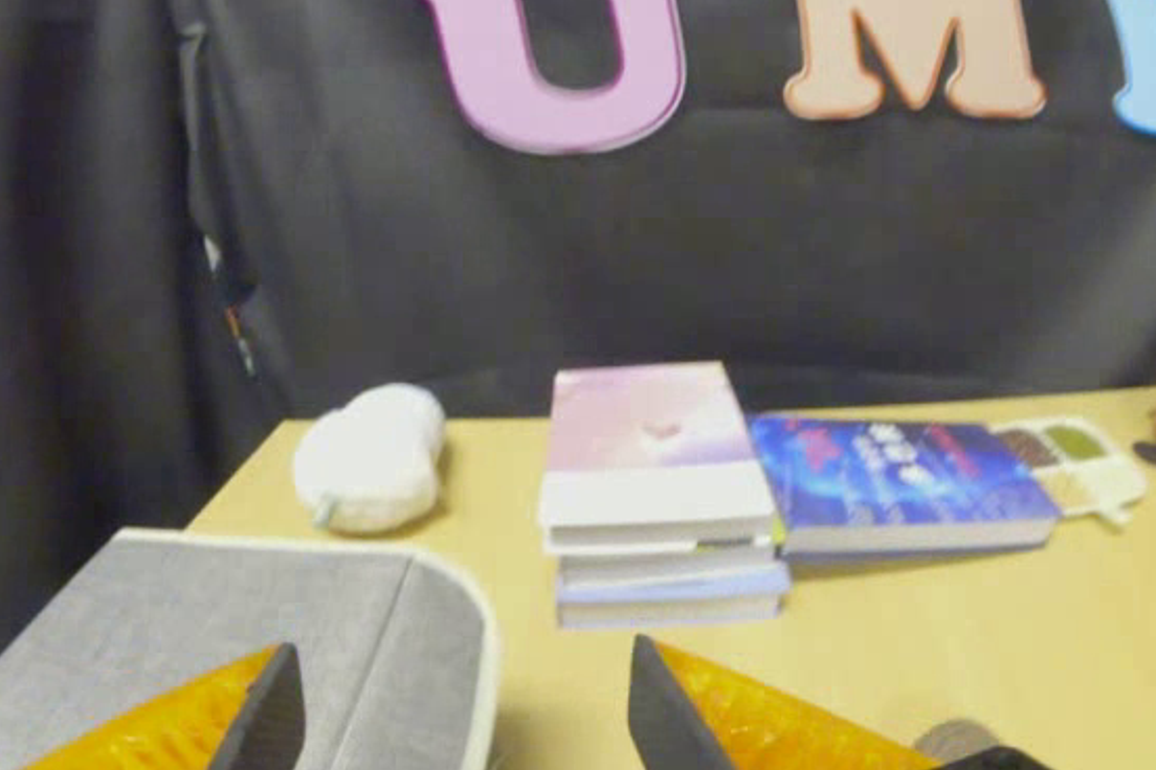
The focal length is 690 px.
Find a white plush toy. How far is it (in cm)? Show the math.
Position in the image: (365, 455)
Edge pixels: (296, 458), (438, 458)
Apparent size = 438 - 296 = 142 px
Physical size ~ 13.6 cm
Distance = focal length * physical size / apparent size = 690 * 13.6 / 142 = 66.1 cm
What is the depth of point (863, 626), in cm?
44.0
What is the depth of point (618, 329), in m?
0.91
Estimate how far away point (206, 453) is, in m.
0.91
